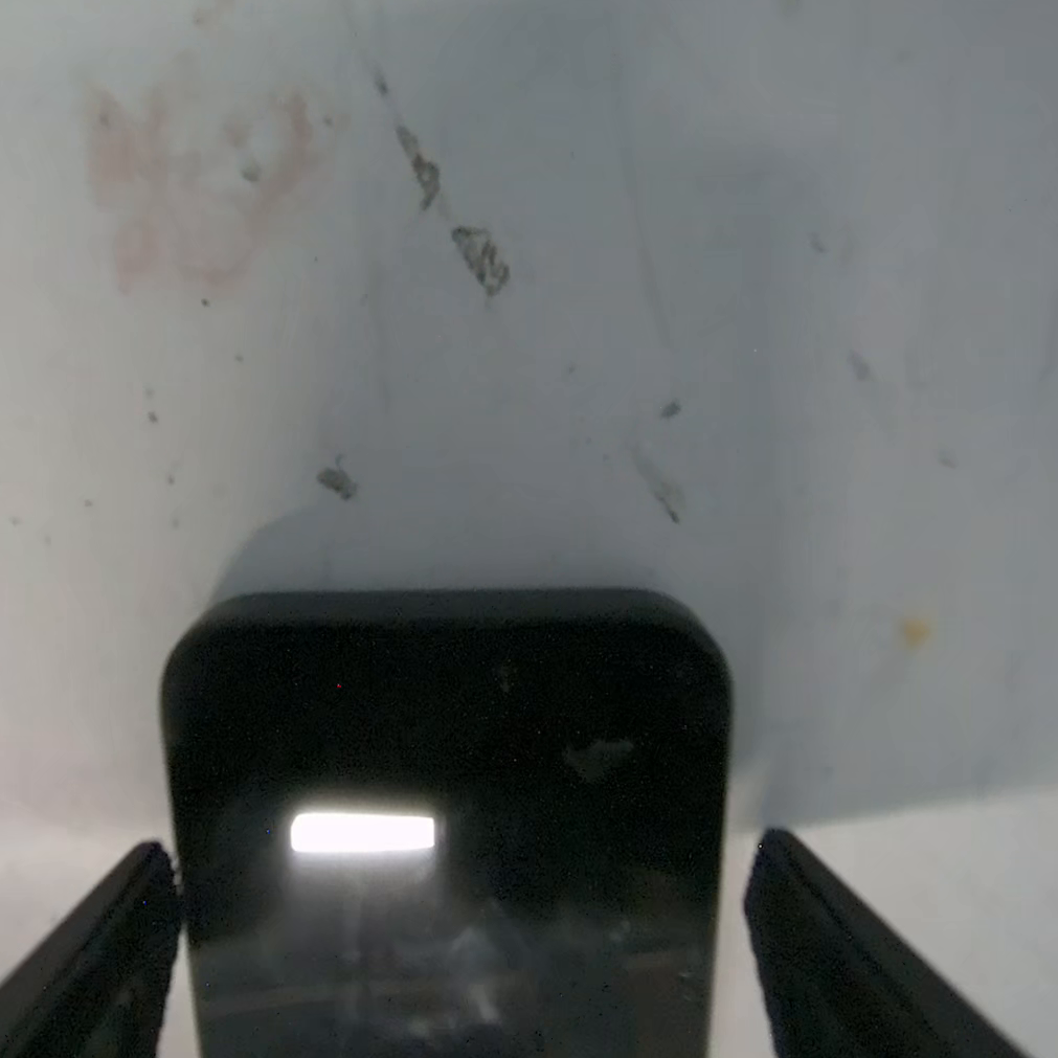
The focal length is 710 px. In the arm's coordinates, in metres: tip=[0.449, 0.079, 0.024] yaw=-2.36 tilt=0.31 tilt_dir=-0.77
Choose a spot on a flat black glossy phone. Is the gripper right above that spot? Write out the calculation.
Flat black glossy phone: at (449, 715)
Spot straight below the gripper: (449, 866)
Error right in the picture ≈ 0.000 m
Error up in the picture ≈ 0.020 m
Picture right, in the arm's axes = (cos(yaw), sin(yaw)) = (cos(-2.36), sin(-2.36)) = (-0.710, -0.704)
Picture up, in the arm's axes = (-sin(yaw), cos(yaw)) = (0.704, -0.710)
Move = error right × picture right + error up × picture up = 0.000 × (-0.710, -0.704) + 0.020 × (0.704, -0.710) = (0.014, -0.014) m
Target = tip + move = (0.449, 0.079) + (0.014, -0.014) = (0.463, 0.065) m
Distance to move = √(0.014² + (-0.014)²) = 0.01980 m
Lined up (within 0.02 m)? 0.01980 < 0.02, so yes
